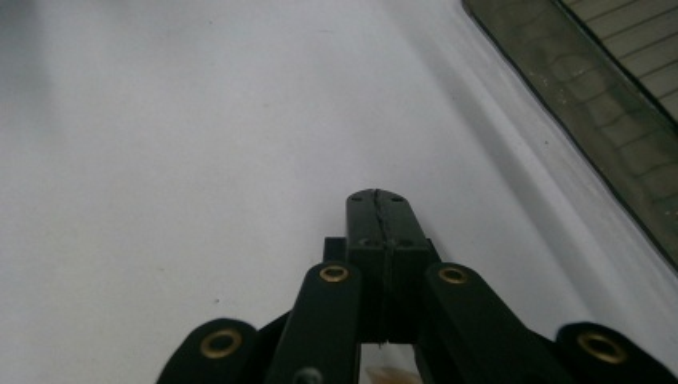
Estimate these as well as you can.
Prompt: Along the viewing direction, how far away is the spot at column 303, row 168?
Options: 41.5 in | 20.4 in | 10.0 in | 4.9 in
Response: 4.9 in

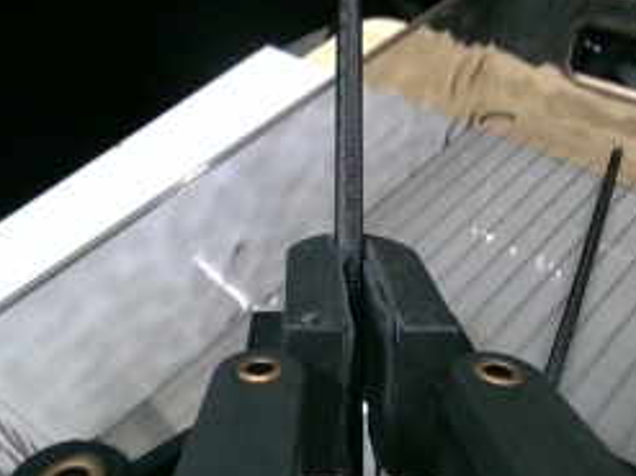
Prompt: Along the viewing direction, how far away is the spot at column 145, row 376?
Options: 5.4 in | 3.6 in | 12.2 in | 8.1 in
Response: 8.1 in

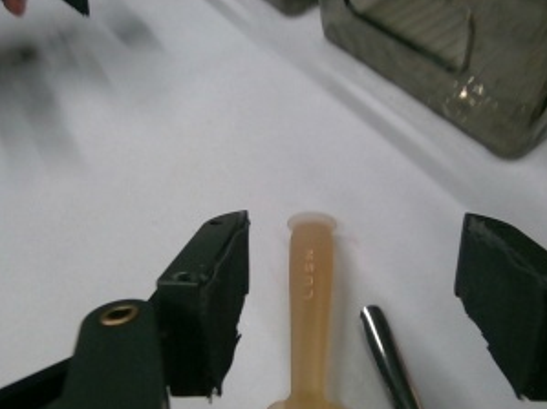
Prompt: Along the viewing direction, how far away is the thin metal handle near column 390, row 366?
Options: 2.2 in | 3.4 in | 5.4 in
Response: 5.4 in

